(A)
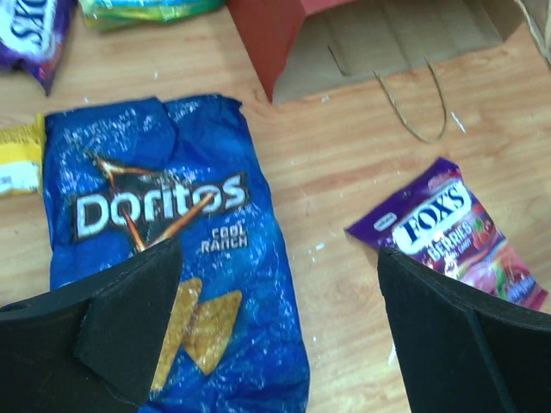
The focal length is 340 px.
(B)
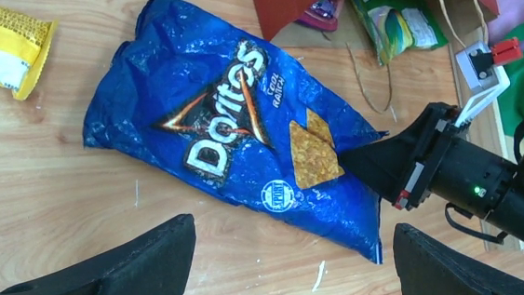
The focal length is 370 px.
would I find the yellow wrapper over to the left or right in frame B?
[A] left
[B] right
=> A
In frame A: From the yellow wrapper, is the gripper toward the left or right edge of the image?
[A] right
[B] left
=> A
